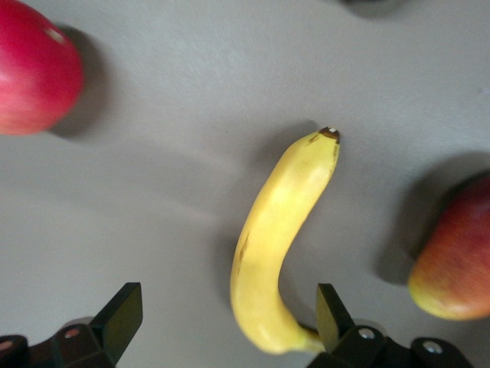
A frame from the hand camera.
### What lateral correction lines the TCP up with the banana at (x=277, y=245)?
right by 31 mm

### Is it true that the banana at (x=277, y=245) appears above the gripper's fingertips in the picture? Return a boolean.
true

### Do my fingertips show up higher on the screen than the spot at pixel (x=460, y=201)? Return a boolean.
false

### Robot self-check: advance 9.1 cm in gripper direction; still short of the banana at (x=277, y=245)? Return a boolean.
false

